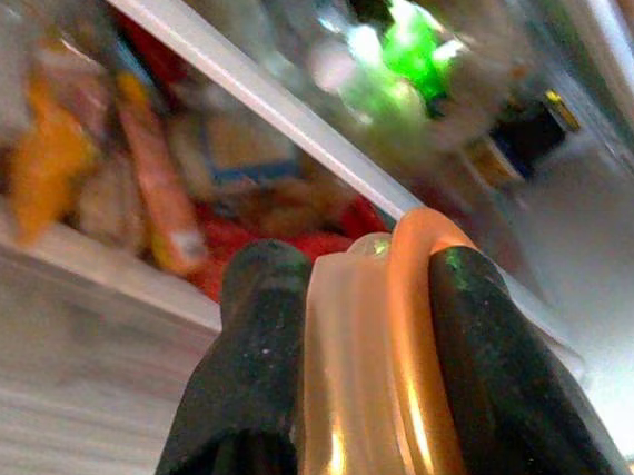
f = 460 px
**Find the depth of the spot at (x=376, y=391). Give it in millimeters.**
68

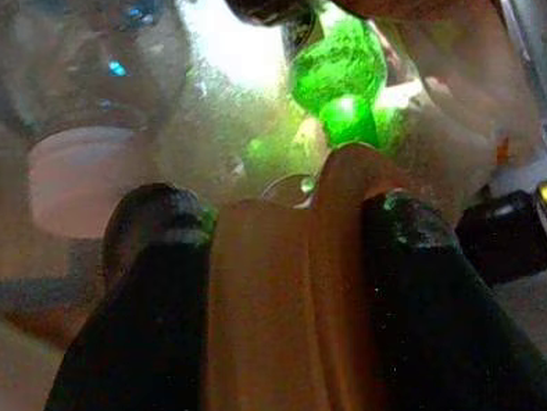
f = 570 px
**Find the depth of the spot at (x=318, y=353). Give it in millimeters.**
70

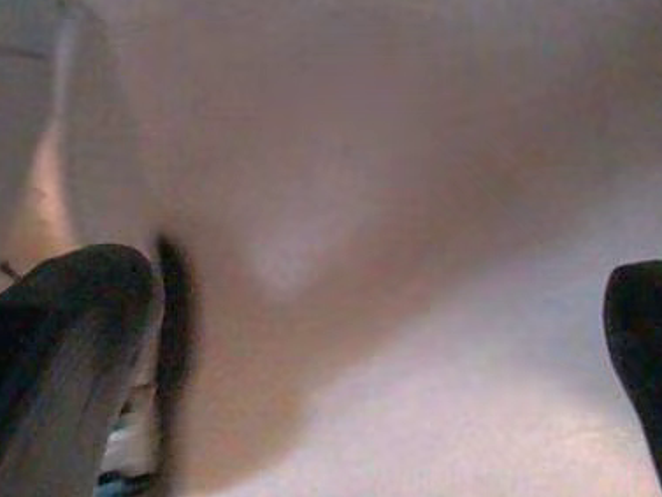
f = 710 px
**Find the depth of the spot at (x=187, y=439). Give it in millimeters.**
524

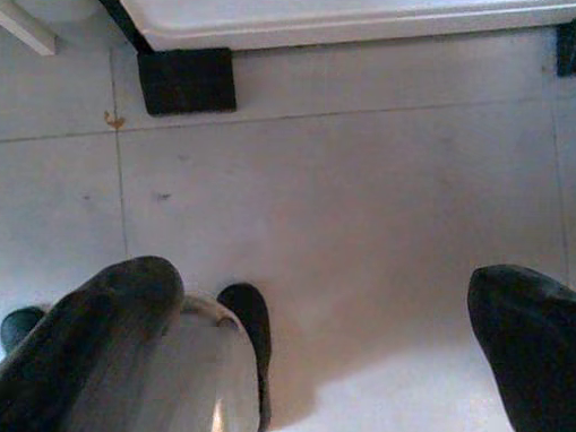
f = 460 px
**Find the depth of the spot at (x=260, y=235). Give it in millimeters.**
607

